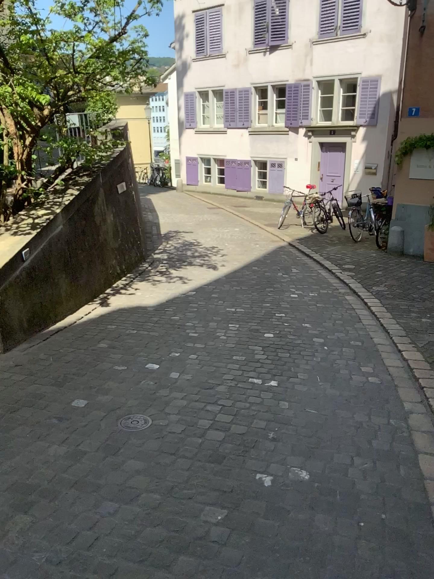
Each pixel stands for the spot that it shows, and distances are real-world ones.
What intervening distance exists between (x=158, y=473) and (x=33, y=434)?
76 centimetres

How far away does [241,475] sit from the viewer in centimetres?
228

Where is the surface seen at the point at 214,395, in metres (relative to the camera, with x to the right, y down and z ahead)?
(-0.02, 0.70, 3.12)

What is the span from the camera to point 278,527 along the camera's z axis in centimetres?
194

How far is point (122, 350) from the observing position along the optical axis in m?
3.84

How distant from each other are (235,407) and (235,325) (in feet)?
5.53

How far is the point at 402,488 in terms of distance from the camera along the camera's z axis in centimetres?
222

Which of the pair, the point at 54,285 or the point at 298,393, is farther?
the point at 54,285

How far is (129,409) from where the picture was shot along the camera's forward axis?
2.87 meters

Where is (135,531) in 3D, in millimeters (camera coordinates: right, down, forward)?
(-323, 955, 1881)

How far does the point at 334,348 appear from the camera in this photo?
413 cm

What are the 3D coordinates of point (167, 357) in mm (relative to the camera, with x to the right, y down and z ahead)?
(-396, 544, 3756)

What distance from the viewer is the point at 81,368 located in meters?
3.44

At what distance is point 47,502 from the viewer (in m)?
2.03

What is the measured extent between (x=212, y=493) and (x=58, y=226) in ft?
10.5

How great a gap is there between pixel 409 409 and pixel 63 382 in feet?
7.39

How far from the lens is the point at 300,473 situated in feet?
7.59

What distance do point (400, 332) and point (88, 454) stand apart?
328cm

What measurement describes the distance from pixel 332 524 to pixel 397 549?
257mm
